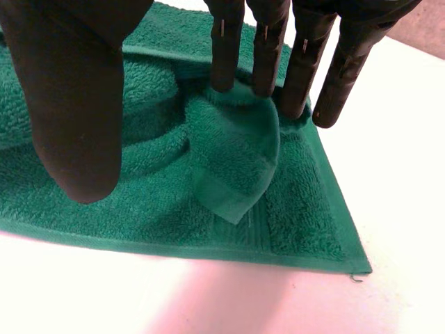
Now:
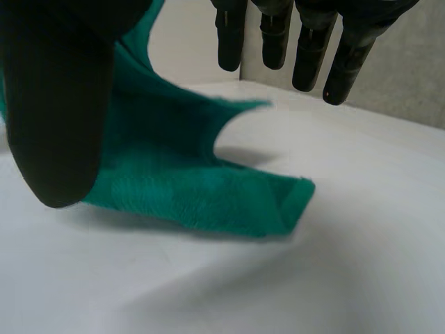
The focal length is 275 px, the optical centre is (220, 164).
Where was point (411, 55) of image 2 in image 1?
out of view
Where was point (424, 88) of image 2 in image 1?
out of view
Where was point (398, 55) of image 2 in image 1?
out of view
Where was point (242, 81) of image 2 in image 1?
out of view
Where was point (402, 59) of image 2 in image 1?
out of view
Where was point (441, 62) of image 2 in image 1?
out of view
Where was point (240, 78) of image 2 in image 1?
out of view
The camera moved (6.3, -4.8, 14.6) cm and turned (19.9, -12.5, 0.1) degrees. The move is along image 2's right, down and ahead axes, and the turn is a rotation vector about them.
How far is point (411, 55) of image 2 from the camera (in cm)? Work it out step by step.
In image 1: out of view, so can't triangulate
Depth by eye ≈ 50.0 cm
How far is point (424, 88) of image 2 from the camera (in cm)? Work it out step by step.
In image 1: out of view, so can't triangulate
Depth by eye ≈ 49.7 cm
